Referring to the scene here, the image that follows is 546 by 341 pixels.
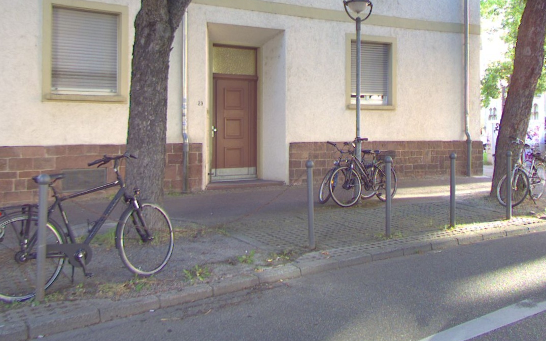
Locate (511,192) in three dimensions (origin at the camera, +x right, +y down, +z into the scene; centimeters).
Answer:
(448, 40, 950)

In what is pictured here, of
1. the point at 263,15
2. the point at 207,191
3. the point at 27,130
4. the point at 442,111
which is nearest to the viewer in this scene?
the point at 27,130

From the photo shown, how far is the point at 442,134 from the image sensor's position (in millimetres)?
13220

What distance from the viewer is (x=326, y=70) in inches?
464

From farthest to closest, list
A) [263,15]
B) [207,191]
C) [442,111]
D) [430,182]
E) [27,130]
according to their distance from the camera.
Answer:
1. [442,111]
2. [430,182]
3. [263,15]
4. [207,191]
5. [27,130]

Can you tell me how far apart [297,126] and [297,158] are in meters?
0.71

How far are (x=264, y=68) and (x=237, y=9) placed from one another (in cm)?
157

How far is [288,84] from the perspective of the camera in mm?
11346

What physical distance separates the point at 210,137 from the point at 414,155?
531 centimetres

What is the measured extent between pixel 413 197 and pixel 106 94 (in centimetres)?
609

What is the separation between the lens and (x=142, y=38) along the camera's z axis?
20.0 feet

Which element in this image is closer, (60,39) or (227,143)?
(60,39)

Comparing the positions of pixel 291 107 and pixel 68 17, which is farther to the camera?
pixel 291 107

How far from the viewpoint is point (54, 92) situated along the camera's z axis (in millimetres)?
8779

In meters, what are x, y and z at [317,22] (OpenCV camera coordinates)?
(1.07, -3.35, 11.56)

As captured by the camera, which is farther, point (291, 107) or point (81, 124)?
point (291, 107)

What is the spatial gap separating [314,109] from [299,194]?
2567 mm

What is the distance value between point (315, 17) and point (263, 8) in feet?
4.47

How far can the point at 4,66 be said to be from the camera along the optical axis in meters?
8.38

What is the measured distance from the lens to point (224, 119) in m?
11.5

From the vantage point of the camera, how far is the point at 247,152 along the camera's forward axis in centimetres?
1184

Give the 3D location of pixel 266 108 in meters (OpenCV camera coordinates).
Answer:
(-0.14, -1.38, 11.66)

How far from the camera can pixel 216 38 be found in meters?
11.0
